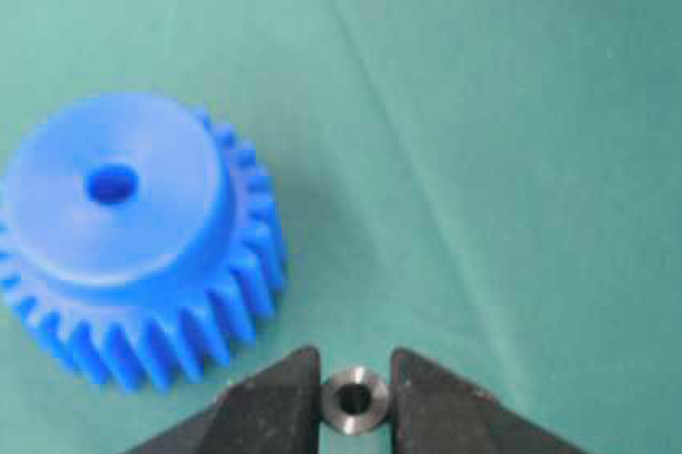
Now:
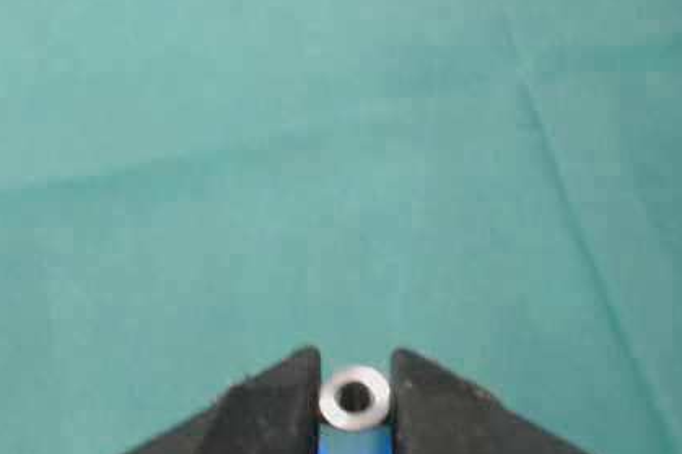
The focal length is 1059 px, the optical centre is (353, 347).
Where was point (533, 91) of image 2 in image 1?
out of view
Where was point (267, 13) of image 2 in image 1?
out of view
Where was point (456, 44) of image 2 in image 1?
out of view
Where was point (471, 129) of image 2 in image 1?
out of view
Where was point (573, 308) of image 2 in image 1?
[315, 29]
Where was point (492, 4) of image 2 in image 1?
out of view
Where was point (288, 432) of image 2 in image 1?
on the gripper
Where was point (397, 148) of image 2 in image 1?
out of view
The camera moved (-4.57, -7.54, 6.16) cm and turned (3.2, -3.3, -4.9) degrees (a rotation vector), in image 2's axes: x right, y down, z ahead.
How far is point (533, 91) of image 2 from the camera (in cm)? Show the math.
Match in image 1: out of view, so can't triangulate
Depth ~ 33.7 cm
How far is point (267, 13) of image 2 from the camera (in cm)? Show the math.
Match in image 1: out of view, so can't triangulate
Depth ~ 36.5 cm
